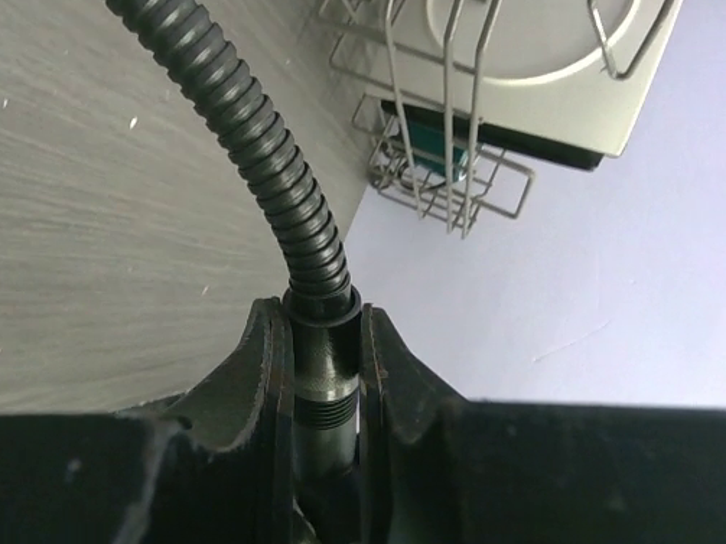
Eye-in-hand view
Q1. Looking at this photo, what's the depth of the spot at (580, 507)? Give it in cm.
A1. 3.2 cm

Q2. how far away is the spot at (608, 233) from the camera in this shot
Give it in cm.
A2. 76.9 cm

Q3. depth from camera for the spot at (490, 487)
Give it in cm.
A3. 3.3 cm

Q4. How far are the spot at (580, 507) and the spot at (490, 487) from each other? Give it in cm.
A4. 0.5 cm

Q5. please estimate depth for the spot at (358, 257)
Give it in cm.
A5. 82.5 cm

